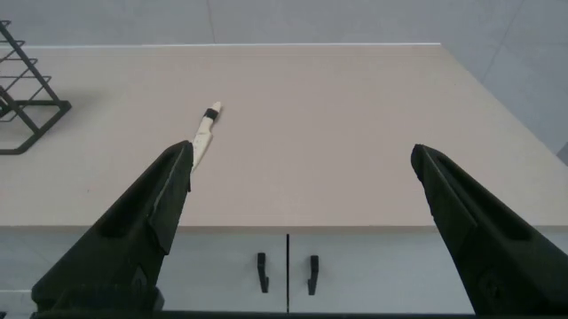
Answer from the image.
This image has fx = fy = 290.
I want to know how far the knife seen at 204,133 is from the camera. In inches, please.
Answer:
19.1in.
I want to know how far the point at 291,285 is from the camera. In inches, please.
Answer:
20.2in.
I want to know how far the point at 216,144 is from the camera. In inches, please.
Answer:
18.6in.
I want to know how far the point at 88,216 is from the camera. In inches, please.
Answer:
14.4in.
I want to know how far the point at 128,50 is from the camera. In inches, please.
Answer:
29.8in.
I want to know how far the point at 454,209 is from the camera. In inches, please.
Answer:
3.7in.
